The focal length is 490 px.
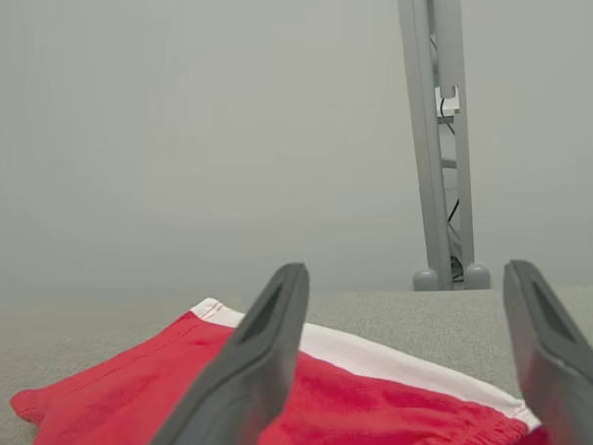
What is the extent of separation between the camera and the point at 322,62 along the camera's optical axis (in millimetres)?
633

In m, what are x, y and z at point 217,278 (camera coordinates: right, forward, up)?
(-0.119, 0.808, -0.087)

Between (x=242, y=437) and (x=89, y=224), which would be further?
(x=89, y=224)

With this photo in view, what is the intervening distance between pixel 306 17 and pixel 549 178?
15.01 inches

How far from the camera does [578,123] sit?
55.9 centimetres

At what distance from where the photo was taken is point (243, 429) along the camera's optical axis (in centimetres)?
7.7

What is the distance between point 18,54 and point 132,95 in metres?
0.17

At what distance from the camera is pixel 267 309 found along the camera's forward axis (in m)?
0.10

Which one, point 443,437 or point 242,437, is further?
point 443,437

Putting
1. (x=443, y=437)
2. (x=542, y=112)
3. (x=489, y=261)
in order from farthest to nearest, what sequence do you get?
(x=489, y=261), (x=542, y=112), (x=443, y=437)

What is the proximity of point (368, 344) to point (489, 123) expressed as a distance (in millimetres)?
416

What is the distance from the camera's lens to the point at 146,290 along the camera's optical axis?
0.85 m

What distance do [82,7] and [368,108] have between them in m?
0.41

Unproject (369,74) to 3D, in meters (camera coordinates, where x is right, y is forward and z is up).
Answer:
(0.092, 0.619, 0.191)

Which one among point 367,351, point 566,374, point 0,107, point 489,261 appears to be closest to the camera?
point 566,374

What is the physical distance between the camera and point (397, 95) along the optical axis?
61.8 centimetres

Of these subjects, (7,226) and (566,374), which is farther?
(7,226)

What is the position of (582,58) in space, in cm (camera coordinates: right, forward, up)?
(34.2, 52.8, 19.8)

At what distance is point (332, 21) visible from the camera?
60.9 centimetres

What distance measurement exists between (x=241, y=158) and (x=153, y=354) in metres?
0.39

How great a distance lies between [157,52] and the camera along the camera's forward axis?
0.69m

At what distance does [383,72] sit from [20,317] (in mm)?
480

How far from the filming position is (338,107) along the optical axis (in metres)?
0.65
